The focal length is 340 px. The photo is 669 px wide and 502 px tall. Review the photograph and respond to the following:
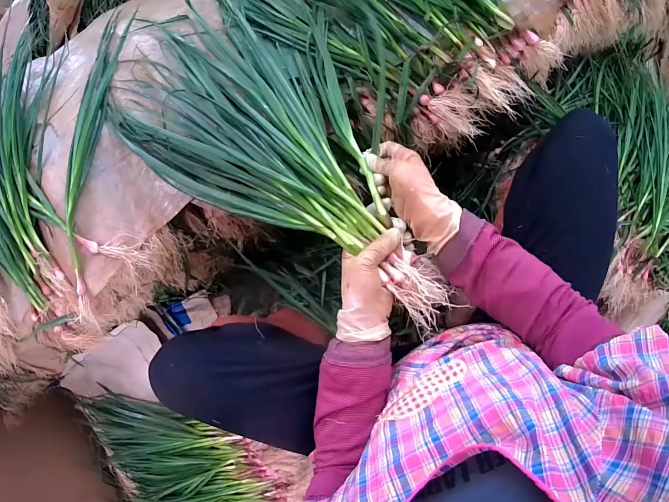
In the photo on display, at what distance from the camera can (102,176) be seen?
17.74 inches

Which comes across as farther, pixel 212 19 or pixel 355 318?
pixel 212 19

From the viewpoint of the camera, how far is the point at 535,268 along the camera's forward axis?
13.94 inches

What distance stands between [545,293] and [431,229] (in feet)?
0.521

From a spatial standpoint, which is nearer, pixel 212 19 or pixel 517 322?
pixel 517 322

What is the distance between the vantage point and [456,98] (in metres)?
0.482

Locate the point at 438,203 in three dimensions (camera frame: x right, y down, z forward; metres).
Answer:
(0.122, -0.055, 0.382)

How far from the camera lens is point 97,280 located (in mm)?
418

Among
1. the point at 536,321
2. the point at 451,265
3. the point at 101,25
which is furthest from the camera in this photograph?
the point at 101,25

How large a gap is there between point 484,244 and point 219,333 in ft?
1.226

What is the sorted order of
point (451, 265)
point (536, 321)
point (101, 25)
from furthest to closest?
point (101, 25) → point (451, 265) → point (536, 321)

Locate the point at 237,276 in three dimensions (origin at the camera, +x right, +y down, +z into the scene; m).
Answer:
(-0.209, 0.057, 0.718)

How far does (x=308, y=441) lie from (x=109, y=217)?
0.440 meters

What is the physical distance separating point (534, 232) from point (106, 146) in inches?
27.05

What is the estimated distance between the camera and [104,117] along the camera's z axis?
0.461 metres

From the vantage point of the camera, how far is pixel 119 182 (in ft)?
1.523

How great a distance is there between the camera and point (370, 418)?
382 mm

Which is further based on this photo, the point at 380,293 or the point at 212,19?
the point at 212,19

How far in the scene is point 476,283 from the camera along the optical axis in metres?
0.382

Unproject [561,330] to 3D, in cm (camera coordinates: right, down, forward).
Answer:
(25.2, 8.9, 31.0)

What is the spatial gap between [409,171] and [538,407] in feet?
0.958

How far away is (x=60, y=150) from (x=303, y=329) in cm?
57.2

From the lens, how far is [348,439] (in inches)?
14.74
